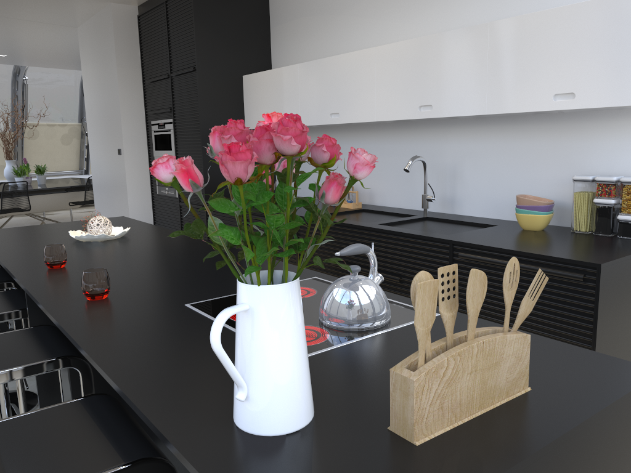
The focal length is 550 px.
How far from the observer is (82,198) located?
962 cm

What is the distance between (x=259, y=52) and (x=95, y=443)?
475cm

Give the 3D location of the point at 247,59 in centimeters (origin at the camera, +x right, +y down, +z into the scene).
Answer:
(-66, -173, 532)

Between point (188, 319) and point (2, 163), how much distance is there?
1185 cm

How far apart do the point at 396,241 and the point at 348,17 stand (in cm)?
224

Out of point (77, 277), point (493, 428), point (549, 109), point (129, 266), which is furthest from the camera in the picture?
point (549, 109)

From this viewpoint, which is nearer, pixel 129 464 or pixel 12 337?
pixel 129 464

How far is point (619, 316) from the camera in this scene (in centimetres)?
246

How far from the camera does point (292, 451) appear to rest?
3.19ft

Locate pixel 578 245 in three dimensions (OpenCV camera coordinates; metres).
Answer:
(1.29, 0.04, 2.69)

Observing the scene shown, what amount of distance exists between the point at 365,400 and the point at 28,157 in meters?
12.7

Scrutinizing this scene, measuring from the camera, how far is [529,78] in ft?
9.67

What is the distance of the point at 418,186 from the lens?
4138 millimetres

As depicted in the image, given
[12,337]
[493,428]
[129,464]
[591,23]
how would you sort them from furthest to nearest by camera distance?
[591,23], [12,337], [129,464], [493,428]

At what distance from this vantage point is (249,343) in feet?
3.31

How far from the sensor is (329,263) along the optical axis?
12.5 ft

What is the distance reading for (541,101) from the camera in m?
2.91

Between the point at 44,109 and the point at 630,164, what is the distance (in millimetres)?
12012

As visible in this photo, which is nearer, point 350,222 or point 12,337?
point 12,337

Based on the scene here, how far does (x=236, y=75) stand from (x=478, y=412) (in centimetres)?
473

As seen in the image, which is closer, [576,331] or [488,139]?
[576,331]

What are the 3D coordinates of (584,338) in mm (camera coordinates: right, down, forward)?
(1180, 447, 2397)

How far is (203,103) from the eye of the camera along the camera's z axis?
5.10 m
